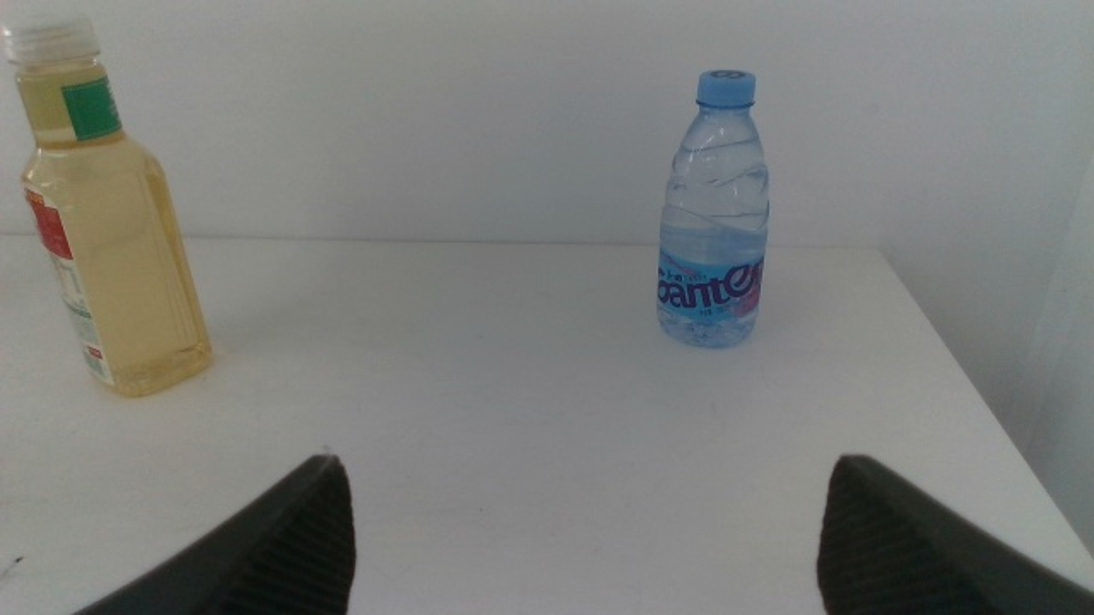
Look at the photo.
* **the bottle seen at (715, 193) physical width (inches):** 2.3
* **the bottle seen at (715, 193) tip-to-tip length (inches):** 6.4
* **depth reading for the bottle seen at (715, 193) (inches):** 17.4
